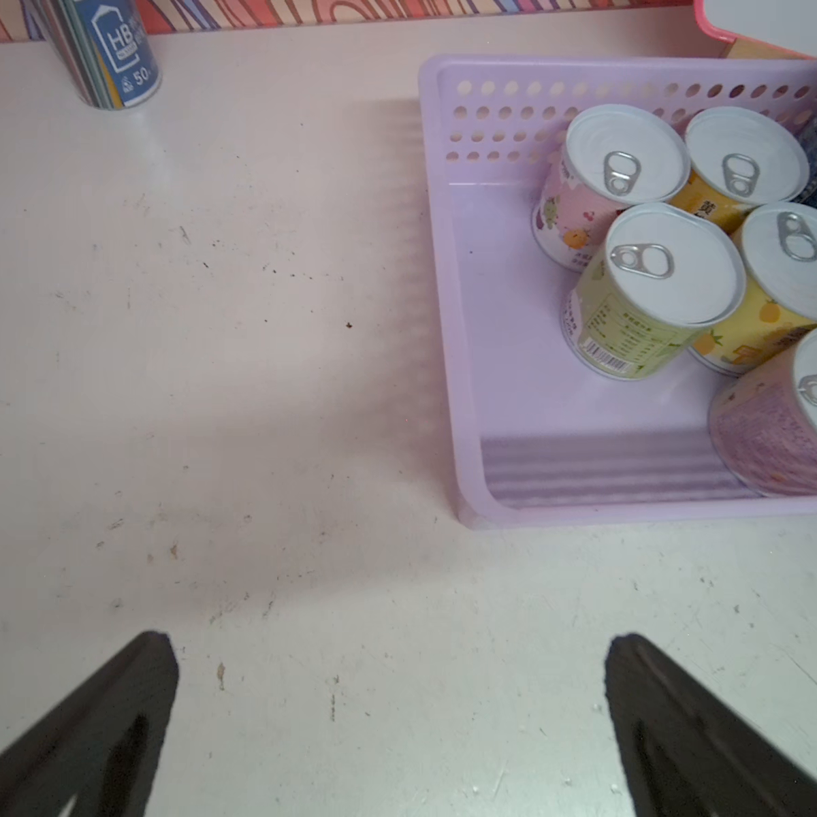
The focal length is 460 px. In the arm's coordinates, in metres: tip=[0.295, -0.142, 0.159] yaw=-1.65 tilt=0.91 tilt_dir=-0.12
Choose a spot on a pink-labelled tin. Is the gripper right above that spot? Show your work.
Pink-labelled tin: at (624, 163)
Where the gripper would land: (373, 643)
Gap right in the image ≈ 0.145 m
Gap up in the image ≈ 0.242 m
Image right, in the arm's axes = (cos(yaw), sin(yaw)) = (cos(-1.65), sin(-1.65)) = (-0.079, -0.997)
Image up, in the arm's axes = (-sin(yaw), cos(yaw)) = (0.997, -0.079)
Move = gap right × image right + gap up × image up = 0.145 × (-0.079, -0.997) + 0.242 × (0.997, -0.079) = (0.230, -0.164) m
New position = tip + move = (0.295, -0.142) + (0.230, -0.164) = (0.525, -0.306) m
Distance to move = √(0.230² + (-0.164)²) = 0.282 m
Lined up (within 0.02 m)? 0.282 ≥ 0.02, so no
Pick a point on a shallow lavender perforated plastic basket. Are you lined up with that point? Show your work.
Shallow lavender perforated plastic basket: at (574, 446)
Where the gripper would land: (373, 643)
Gap right in the image ≈ 0.118 m
Gap up in the image ≈ 0.099 m
Image right, in the arm's axes = (cos(yaw), sin(yaw)) = (cos(-1.65), sin(-1.65)) = (-0.079, -0.997)
Image up, in the arm's axes = (-sin(yaw), cos(yaw)) = (0.997, -0.079)
Move = gap right × image right + gap up × image up = 0.118 × (-0.079, -0.997) + 0.099 × (0.997, -0.079) = (0.089, -0.125) m
New position = tip + move = (0.295, -0.142) + (0.089, -0.125) = (0.384, -0.267) m
Distance to move = √(0.089² + (-0.125)²) = 0.153 m
Lined up (within 0.02 m)? 0.153 ≥ 0.02, so no
